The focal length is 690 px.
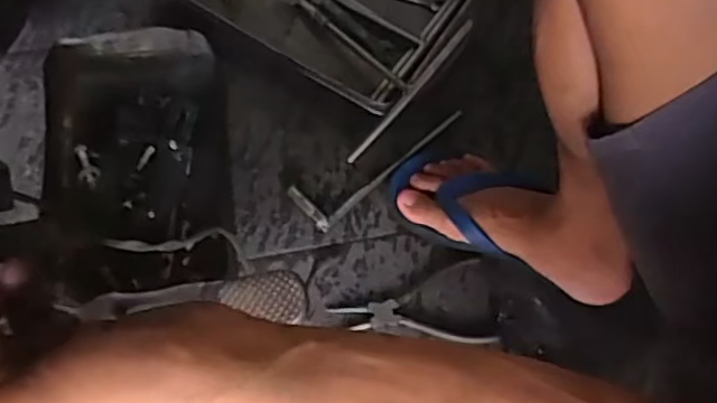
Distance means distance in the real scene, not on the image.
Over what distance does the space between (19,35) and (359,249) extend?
1.496 feet

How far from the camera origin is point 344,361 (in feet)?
0.85

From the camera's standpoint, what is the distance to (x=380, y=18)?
802 millimetres

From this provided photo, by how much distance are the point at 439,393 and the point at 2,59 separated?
0.71m

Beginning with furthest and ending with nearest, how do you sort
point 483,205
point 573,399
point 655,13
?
1. point 483,205
2. point 655,13
3. point 573,399

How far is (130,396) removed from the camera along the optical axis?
21.1 centimetres

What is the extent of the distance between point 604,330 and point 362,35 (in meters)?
0.41

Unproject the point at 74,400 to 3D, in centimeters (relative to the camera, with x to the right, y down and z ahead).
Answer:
(-8.5, 5.9, 20.6)

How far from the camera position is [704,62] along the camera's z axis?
1.282 ft

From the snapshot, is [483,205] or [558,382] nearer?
[558,382]

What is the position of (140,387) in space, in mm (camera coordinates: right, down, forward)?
(-67, 58, 213)

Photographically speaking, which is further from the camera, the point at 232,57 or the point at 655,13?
the point at 232,57

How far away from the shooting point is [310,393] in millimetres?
242

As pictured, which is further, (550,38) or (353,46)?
(353,46)

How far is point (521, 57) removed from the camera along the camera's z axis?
77.3 cm

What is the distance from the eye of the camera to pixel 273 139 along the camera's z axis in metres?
0.76

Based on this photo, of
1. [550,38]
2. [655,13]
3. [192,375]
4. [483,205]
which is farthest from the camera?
[483,205]

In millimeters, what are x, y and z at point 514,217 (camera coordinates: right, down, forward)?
(147, 15, 647)

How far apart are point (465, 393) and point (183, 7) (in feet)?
2.02

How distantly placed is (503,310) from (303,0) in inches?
16.38

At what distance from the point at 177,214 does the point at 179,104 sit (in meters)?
0.12

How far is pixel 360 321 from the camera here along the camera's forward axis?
2.234 ft

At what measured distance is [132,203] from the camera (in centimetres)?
71.0
